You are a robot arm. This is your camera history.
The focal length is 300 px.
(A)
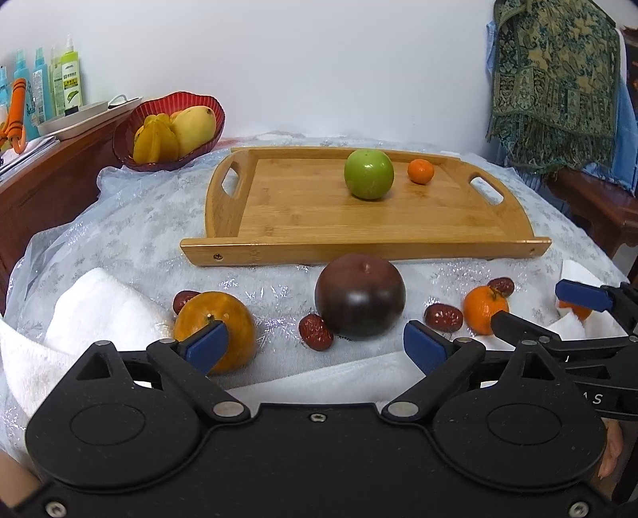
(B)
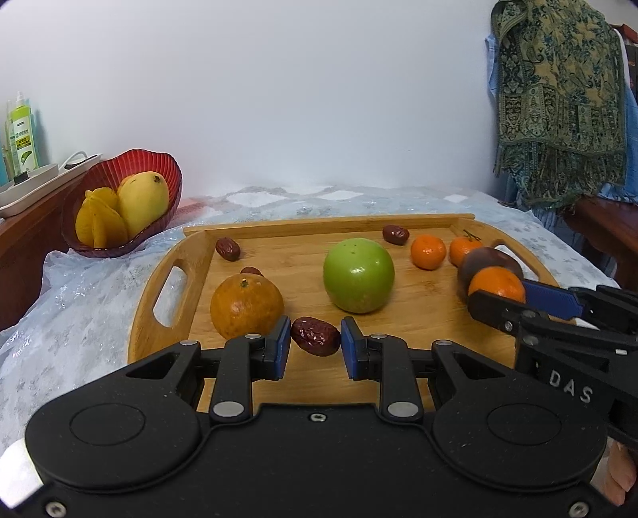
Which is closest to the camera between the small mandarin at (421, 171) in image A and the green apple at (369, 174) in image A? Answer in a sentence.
Of the small mandarin at (421, 171) in image A and the green apple at (369, 174) in image A, the lower depth value goes to the green apple.
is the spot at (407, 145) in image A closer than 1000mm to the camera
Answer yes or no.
yes
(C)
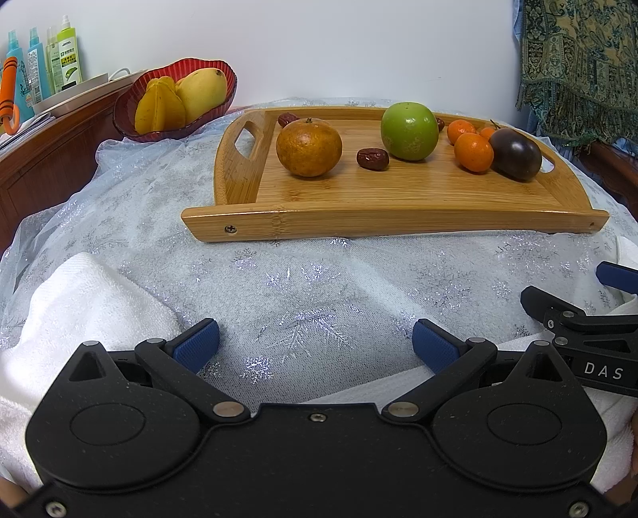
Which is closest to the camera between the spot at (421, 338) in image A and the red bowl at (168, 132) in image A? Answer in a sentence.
In the depth comparison of the spot at (421, 338) in image A and the red bowl at (168, 132) in image A, the closer one is the spot at (421, 338) in image A.
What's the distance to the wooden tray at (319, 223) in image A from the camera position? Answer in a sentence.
The wooden tray at (319, 223) in image A has a depth from the camera of 294mm.
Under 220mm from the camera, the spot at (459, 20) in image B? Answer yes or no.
no
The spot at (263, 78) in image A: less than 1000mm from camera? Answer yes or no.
yes
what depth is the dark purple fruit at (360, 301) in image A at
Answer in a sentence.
The distance between the lens and the dark purple fruit at (360, 301) in image A is 186mm.
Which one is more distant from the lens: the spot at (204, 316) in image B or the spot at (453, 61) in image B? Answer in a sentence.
Of the spot at (204, 316) in image B and the spot at (453, 61) in image B, the camera is farther from the spot at (453, 61) in image B.
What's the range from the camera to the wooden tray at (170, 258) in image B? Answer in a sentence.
The distance between the lens and the wooden tray at (170, 258) in image B is 254mm.
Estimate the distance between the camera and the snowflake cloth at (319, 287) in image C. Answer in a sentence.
From the lens, the snowflake cloth at (319, 287) in image C is about 168mm away.
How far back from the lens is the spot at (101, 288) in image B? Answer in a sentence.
The camera sees the spot at (101, 288) in image B at a depth of 276mm.
